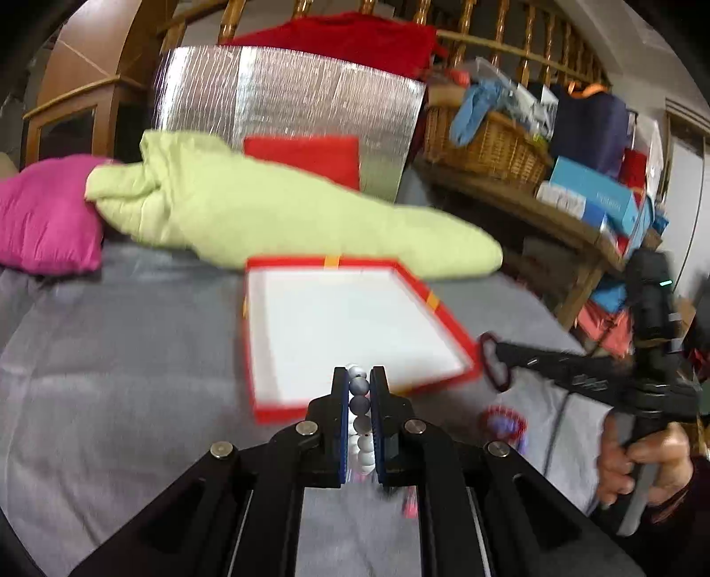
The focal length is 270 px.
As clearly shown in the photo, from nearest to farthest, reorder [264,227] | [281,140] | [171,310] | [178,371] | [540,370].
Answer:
1. [540,370]
2. [178,371]
3. [171,310]
4. [264,227]
5. [281,140]

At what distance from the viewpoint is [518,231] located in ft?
3.005

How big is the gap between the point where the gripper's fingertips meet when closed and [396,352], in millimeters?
204

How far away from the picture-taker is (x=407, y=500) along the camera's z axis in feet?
0.594

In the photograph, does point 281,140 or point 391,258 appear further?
point 281,140

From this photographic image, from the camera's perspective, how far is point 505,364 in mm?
189

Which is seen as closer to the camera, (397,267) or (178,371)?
(178,371)

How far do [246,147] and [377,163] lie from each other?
0.503 metres

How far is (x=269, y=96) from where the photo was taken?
0.699m

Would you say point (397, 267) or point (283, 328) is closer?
point (283, 328)

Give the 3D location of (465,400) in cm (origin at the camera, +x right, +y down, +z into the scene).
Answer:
(13.0, 11.1, 28.8)

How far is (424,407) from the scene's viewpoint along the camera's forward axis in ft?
0.884

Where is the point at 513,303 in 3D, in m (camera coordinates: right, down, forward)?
(0.365, -0.004, 0.553)

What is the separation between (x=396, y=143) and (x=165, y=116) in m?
0.878

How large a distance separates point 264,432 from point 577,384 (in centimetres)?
24.1

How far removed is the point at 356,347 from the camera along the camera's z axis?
323mm

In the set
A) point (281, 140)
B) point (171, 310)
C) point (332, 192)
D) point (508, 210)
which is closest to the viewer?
point (171, 310)

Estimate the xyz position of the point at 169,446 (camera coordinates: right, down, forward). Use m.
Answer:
(-0.158, 0.121, 0.170)

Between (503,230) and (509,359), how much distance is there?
99.8 cm

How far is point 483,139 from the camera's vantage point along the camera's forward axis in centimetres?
64.6

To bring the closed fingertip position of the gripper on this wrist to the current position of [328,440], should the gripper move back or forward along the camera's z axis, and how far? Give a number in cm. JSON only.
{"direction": "back", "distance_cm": 6.1}

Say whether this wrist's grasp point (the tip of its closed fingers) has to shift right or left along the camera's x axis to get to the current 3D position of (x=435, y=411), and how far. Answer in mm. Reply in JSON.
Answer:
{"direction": "right", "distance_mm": 87}

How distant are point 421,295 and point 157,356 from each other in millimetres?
375

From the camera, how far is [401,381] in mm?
291

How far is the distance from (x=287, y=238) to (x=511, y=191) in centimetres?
62.9

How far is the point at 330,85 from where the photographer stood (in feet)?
2.424

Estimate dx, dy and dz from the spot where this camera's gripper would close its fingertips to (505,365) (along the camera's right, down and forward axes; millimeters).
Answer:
(121, 14, 60)
